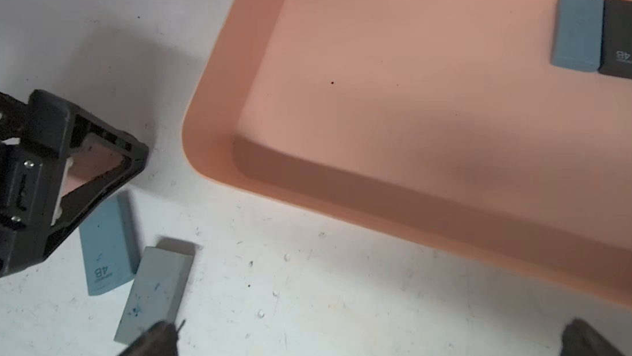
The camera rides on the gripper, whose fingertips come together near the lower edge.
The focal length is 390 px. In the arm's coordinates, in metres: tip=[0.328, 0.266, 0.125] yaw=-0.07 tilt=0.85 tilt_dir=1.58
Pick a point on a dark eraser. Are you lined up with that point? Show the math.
Dark eraser: at (628, 49)
Spot straight below the gripper: (392, 315)
Error right in the image: about 0.138 m
Error up in the image: about 0.132 m
Image right, in the arm's axes = (cos(yaw), sin(yaw)) = (cos(-0.07), sin(-0.07)) = (0.998, -0.070)
Image up, in the arm's axes = (-sin(yaw), cos(yaw)) = (0.070, 0.998)
Move = error right * image right + error up * image up = 0.138 * (0.998, -0.070) + 0.132 * (0.070, 0.998) = (0.147, 0.122) m
New position = tip + move = (0.328, 0.266) + (0.147, 0.122) = (0.475, 0.388) m
Length of the move = sqrt(0.147^2 + 0.122^2) = 0.191 m
Lined up (within 0.02 m)? 0.191 >= 0.02, so no
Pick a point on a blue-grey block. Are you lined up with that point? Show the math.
Blue-grey block: at (111, 250)
Spot straight below the gripper: (392, 315)
Error right in the image: about -0.151 m
Error up in the image: about 0.028 m
Image right, in the arm's axes = (cos(yaw), sin(yaw)) = (cos(-0.07), sin(-0.07)) = (0.998, -0.070)
Image up, in the arm's axes = (-sin(yaw), cos(yaw)) = (0.070, 0.998)
Move = error right * image right + error up * image up = -0.151 * (0.998, -0.070) + 0.028 * (0.070, 0.998) = (-0.149, 0.039) m
New position = tip + move = (0.328, 0.266) + (-0.149, 0.039) = (0.179, 0.305) m
Length of the move = sqrt((-0.149)^2 + 0.039^2) = 0.154 m
Lined up (within 0.02 m)? 0.154 >= 0.02, so no
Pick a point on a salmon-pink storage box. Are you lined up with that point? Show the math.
Salmon-pink storage box: at (386, 106)
Spot straight below the gripper: (392, 315)
Error right in the image: about -0.001 m
Error up in the image: about 0.107 m
Image right, in the arm's axes = (cos(yaw), sin(yaw)) = (cos(-0.07), sin(-0.07)) = (0.998, -0.070)
Image up, in the arm's axes = (-sin(yaw), cos(yaw)) = (0.070, 0.998)
Move = error right * image right + error up * image up = -0.001 * (0.998, -0.070) + 0.107 * (0.070, 0.998) = (0.006, 0.107) m
New position = tip + move = (0.328, 0.266) + (0.006, 0.107) = (0.334, 0.373) m
Length of the move = sqrt(0.006^2 + 0.107^2) = 0.107 m
Lined up (within 0.02 m)? 0.107 >= 0.02, so no
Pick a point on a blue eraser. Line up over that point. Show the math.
Blue eraser: at (578, 32)
Spot straight below the gripper: (392, 315)
Error right in the image: about 0.112 m
Error up in the image: about 0.144 m
Image right, in the arm's axes = (cos(yaw), sin(yaw)) = (cos(-0.07), sin(-0.07)) = (0.998, -0.070)
Image up, in the arm's axes = (-sin(yaw), cos(yaw)) = (0.070, 0.998)
Move = error right * image right + error up * image up = 0.112 * (0.998, -0.070) + 0.144 * (0.070, 0.998) = (0.122, 0.136) m
New position = tip + move = (0.328, 0.266) + (0.122, 0.136) = (0.450, 0.402) m
Length of the move = sqrt(0.122^2 + 0.136^2) = 0.183 m
Already lined up (within 0.02 m)? 0.183 >= 0.02, so no
